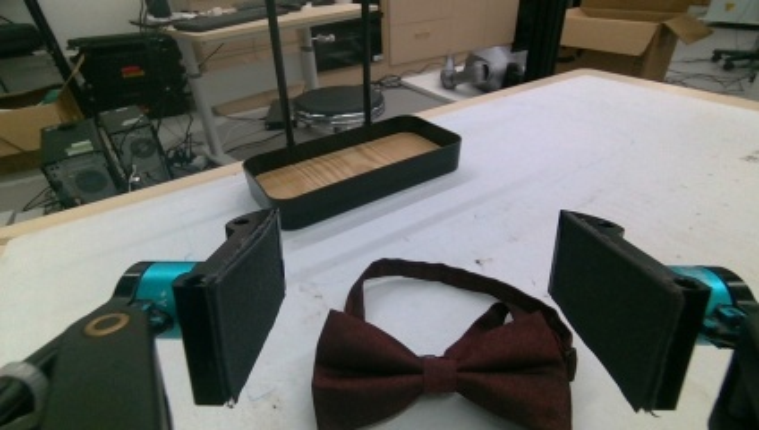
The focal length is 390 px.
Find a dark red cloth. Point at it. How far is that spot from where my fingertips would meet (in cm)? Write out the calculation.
Where the fingertips would meet: pixel (412, 240), depth ≈ 11.4 cm
Dark red cloth: pixel (507, 366), depth ≈ 18.6 cm
Forward = object depth − fingertip depth = 18.6 − 11.4 = 7.2 cm
Right of the fingertips ≈ 5.2 cm
Down from the fingertips ≈ 6.5 cm
Distance = √(forward² + right² + down²) = √(7.2² + 5.2² + 6.5²) = 11.0 cm
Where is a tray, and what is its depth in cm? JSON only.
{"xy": [344, 158], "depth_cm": 40.8}
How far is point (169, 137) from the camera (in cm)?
219.6
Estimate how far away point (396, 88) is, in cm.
270.5
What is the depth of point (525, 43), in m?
3.432
